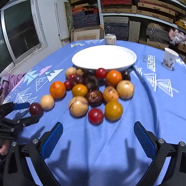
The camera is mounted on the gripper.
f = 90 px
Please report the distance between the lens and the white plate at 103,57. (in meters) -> 0.363 m
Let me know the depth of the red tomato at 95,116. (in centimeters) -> 16.0 cm
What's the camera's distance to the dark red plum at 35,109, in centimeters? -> 18.4 cm
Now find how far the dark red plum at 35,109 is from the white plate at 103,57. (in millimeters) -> 326 mm
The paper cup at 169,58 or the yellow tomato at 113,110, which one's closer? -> the yellow tomato
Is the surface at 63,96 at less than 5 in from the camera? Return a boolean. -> false
